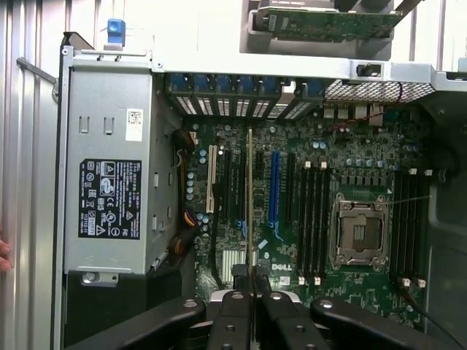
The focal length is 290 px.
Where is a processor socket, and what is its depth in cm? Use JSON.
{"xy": [359, 242], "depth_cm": 37.6}
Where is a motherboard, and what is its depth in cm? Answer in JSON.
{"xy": [343, 174], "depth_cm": 37.7}
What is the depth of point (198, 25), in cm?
39.1
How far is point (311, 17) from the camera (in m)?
0.320
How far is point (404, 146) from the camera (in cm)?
37.5
